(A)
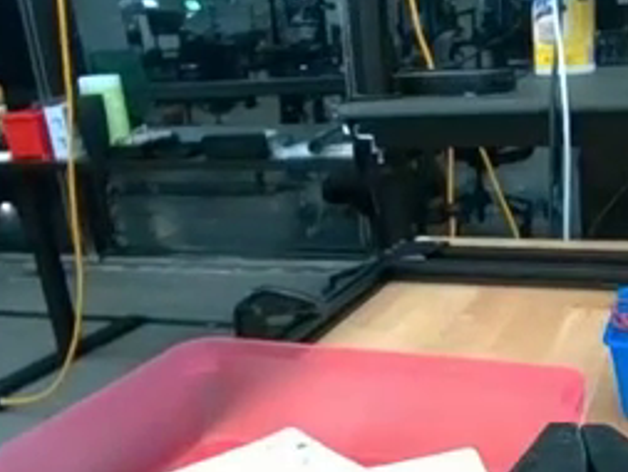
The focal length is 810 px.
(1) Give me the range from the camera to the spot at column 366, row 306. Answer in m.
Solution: 0.75 meters
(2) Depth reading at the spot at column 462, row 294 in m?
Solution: 0.75 meters
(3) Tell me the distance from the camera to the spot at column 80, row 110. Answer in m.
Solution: 2.39 meters
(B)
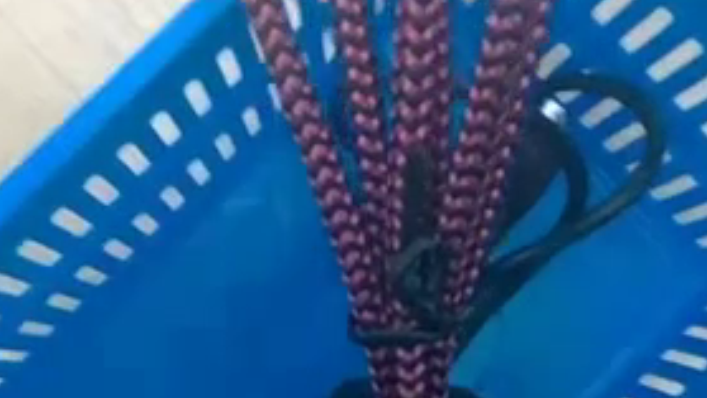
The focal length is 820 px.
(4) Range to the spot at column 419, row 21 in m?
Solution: 0.09 meters
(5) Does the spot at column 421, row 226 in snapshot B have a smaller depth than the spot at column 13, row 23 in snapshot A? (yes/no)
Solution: yes
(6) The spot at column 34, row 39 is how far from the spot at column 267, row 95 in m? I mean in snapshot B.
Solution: 0.06 meters
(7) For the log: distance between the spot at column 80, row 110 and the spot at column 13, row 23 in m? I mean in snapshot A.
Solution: 1.79 meters
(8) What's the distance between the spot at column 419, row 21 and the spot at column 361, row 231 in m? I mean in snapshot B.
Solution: 0.02 meters
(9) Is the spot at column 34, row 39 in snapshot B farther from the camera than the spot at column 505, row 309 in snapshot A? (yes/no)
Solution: no
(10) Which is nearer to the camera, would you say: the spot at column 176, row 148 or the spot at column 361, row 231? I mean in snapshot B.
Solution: the spot at column 361, row 231
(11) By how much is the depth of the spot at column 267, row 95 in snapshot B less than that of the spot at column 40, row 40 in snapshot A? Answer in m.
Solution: 3.64 meters
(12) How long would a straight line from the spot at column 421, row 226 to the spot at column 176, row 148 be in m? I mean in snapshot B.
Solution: 0.06 meters
